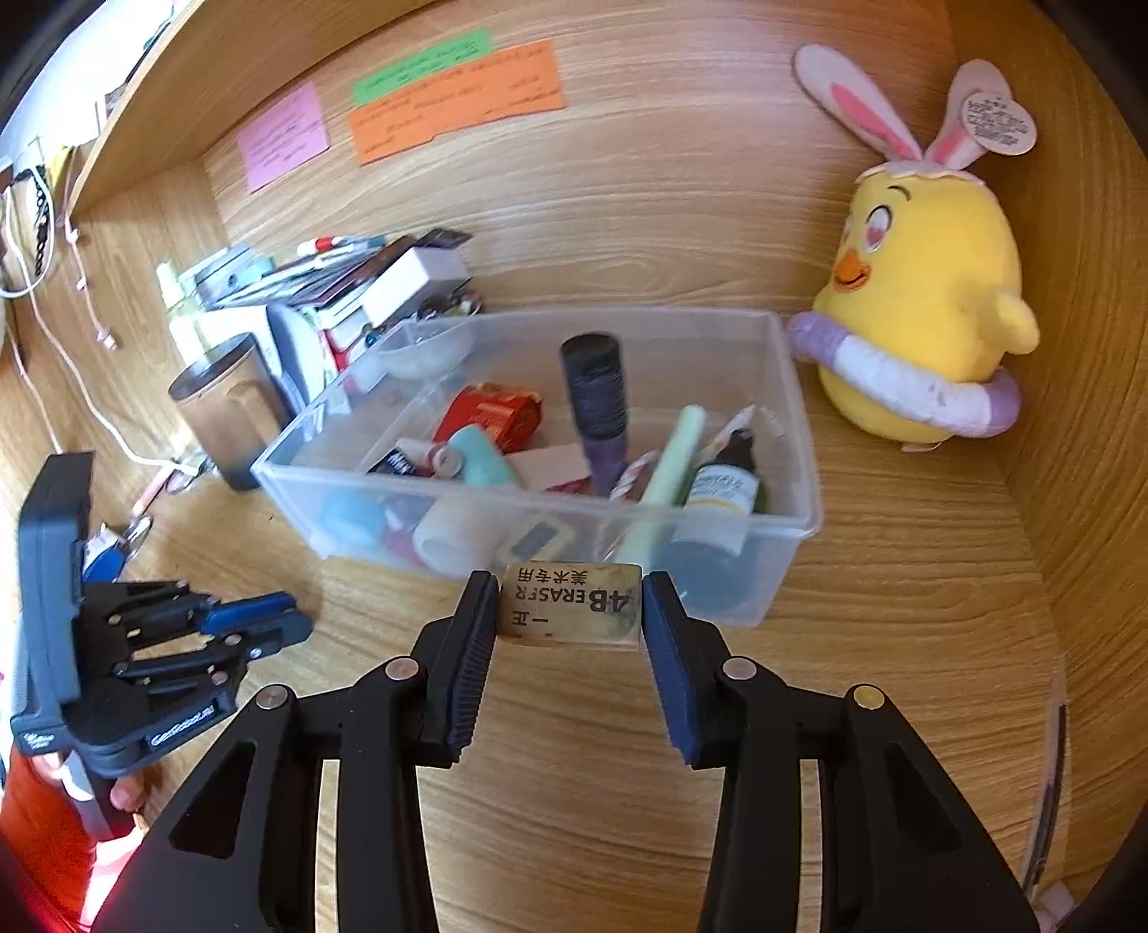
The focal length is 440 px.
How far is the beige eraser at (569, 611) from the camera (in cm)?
12.3
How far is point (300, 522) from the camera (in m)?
0.225
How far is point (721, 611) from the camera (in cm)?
17.0
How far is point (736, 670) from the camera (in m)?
0.075
